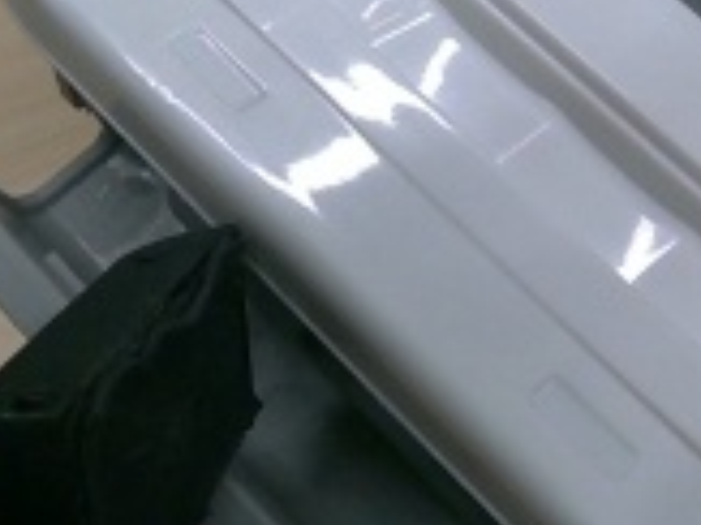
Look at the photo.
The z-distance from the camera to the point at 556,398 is 3.6 in.
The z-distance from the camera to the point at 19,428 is 2.7 in.
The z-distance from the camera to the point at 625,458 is 3.4 in.
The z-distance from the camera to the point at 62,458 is 2.7 in.
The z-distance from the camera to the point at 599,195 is 4.1 in.
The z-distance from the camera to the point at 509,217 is 3.9 in.
